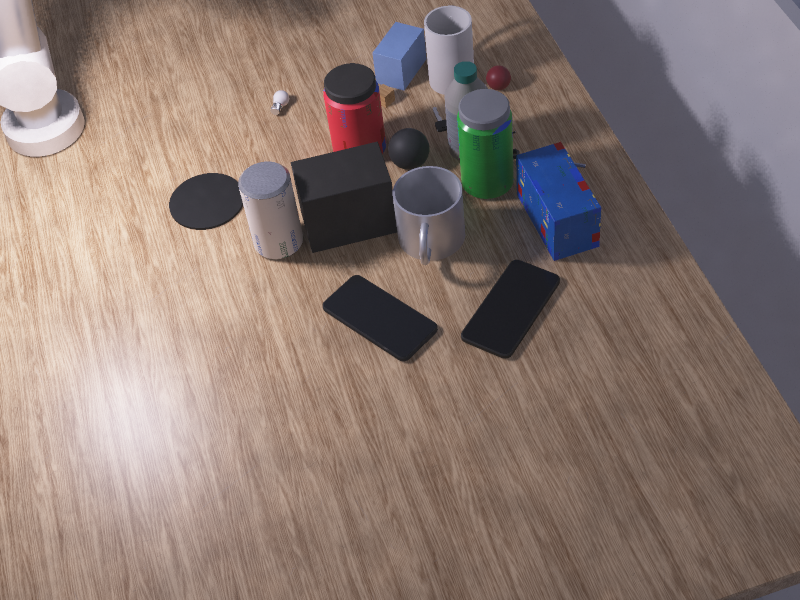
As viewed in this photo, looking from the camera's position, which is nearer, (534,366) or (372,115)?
(534,366)

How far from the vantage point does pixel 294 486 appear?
4.820 feet

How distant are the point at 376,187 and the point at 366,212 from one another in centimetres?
4.4

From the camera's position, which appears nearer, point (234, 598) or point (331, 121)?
point (234, 598)

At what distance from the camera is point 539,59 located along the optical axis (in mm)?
1895

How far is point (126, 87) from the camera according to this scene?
1.935 m

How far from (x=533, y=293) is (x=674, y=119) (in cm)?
57.3

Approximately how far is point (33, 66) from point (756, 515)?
1097 mm

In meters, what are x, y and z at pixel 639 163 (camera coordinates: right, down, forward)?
(0.418, -0.238, 2.246)

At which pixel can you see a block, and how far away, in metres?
[399, 55], 1.839 metres

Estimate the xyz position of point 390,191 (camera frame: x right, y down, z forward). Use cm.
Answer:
(-1.2, -13.8, 164.0)

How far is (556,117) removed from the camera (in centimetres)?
181.4

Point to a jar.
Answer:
[353,107]

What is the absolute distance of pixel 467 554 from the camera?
1396 millimetres

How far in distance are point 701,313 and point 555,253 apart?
0.646 feet

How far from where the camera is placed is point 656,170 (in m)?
2.176

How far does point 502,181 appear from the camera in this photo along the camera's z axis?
1.701 meters

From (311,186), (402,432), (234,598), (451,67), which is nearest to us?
(234,598)

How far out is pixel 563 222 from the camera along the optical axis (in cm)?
159.6
